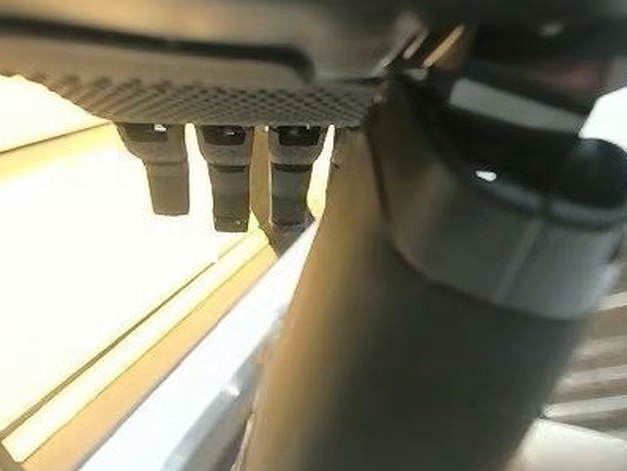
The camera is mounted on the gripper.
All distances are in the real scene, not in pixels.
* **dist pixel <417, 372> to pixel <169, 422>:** 426 millimetres.
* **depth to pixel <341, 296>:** 62 millimetres.
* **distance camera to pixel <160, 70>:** 66 millimetres.
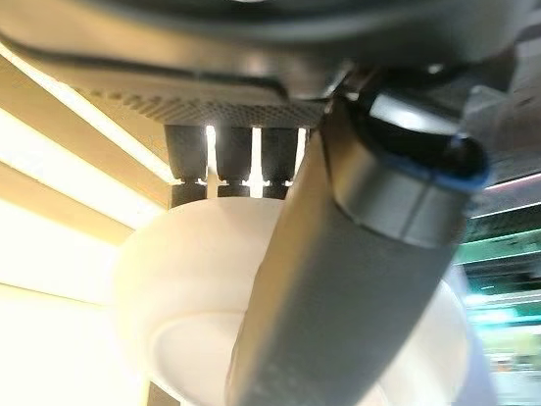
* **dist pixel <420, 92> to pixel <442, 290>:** 72 millimetres.
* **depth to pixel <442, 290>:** 100 millimetres.
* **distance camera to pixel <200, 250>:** 100 millimetres.
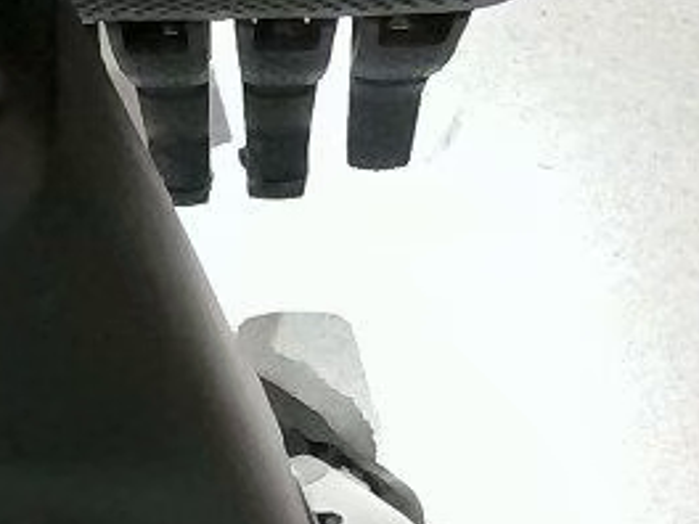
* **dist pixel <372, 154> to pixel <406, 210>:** 553 millimetres.
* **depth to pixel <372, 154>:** 159 millimetres.
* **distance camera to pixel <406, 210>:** 710 millimetres.
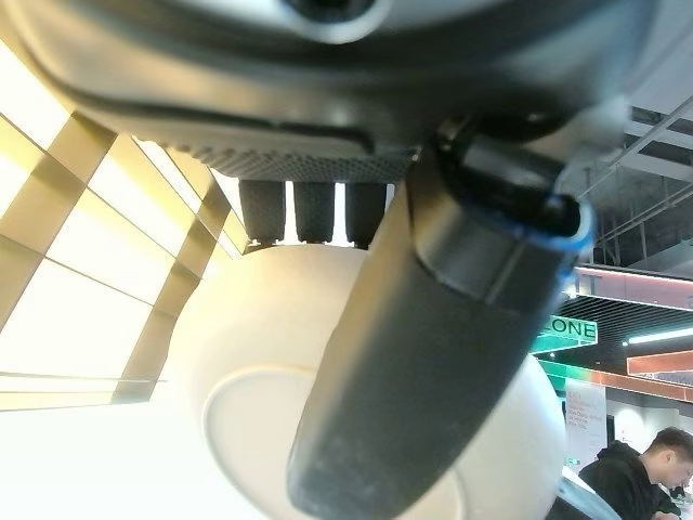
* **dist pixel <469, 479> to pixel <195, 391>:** 95 millimetres.
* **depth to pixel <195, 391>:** 111 millimetres.
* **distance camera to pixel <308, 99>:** 56 millimetres.
